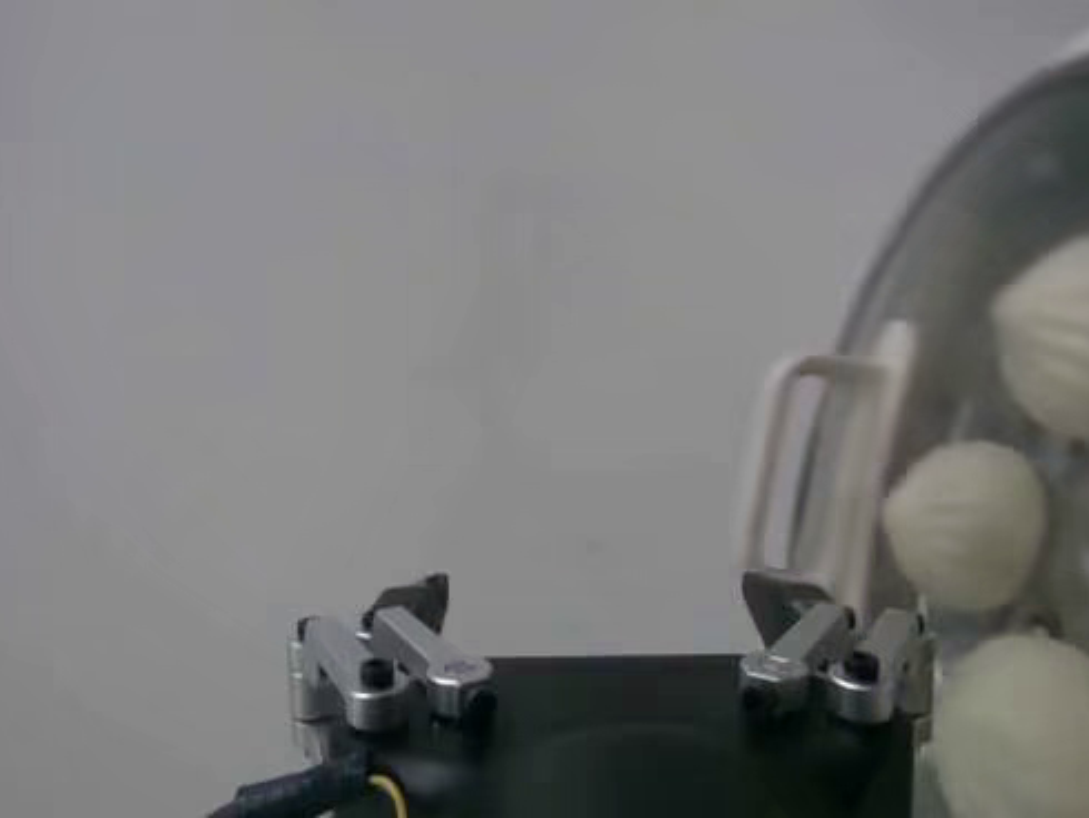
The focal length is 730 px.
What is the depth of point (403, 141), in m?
0.594
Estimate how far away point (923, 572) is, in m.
0.312
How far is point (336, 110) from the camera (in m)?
0.594
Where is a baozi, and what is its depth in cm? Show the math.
Location: (963, 510)
Edge pixels: (911, 582), (1029, 465)
Size in the image = sqrt((1029 - 911)**2 + (582 - 465)**2) = 166 px
Real size ~ 7.0 cm
Depth = focal length * real size / size in the image = 730 * 7.0 / 166 = 30.8 cm
